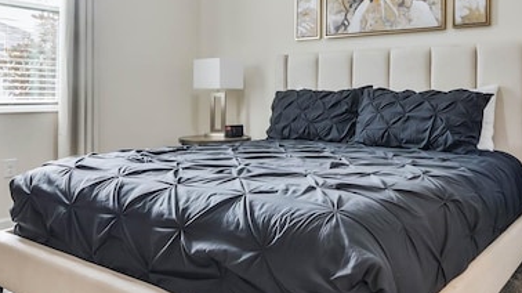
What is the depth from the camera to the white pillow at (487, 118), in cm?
279.5
